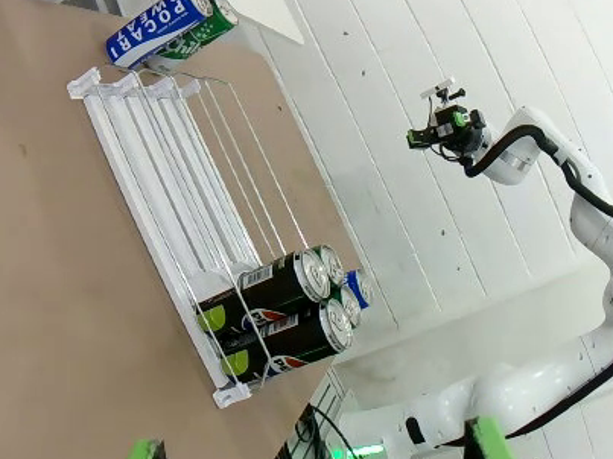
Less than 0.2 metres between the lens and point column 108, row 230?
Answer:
No
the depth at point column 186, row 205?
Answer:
0.64 metres
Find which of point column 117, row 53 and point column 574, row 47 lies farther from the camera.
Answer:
Point column 574, row 47
